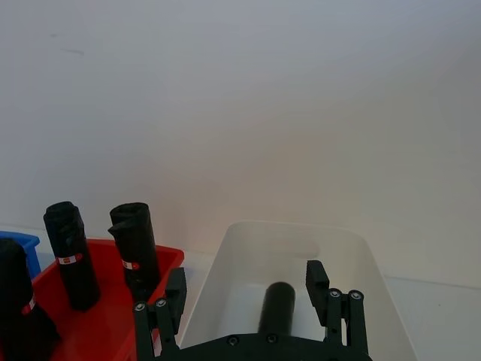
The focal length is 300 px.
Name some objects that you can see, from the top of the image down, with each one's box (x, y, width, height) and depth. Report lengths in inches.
1. black bag roll: [44, 202, 56, 109], 14.7 in
2. black bag roll: [108, 202, 52, 100], 14.2 in
3. white plastic bin: [180, 221, 236, 140], 17.9 in
4. blue plastic bin: [0, 231, 41, 48], 18.2 in
5. black bag roll: [0, 238, 60, 123], 12.5 in
6. red plastic bin: [33, 239, 151, 122], 15.6 in
7. black cylinder: [258, 282, 37, 53], 14.9 in

